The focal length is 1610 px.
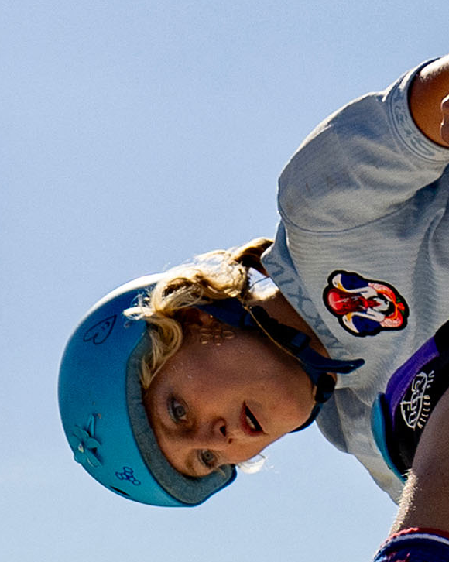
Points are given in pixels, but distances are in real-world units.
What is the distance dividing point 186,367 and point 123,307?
16 cm

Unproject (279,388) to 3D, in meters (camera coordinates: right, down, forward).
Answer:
(0.09, 0.18, 2.69)

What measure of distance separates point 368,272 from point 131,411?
0.47m

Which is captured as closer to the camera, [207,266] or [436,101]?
[436,101]

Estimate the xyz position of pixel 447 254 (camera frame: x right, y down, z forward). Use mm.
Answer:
(345, -42, 2497)

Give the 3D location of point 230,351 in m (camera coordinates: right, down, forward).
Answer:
(0.01, 0.12, 2.68)

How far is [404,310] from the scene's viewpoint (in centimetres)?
261

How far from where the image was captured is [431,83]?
88.9 inches

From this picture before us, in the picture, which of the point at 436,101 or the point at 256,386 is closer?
the point at 436,101

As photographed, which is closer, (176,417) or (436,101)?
(436,101)

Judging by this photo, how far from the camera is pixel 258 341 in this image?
2702 mm

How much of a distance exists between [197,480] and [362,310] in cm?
46

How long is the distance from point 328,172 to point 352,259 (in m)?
0.21

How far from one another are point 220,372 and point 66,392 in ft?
1.01

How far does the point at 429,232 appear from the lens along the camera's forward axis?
2518mm

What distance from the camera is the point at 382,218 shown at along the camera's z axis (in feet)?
8.29

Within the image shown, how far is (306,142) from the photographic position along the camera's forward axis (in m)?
2.42

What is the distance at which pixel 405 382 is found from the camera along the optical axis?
2.23 m

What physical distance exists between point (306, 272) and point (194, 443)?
354mm

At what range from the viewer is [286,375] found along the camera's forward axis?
8.81 feet

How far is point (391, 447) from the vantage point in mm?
2312
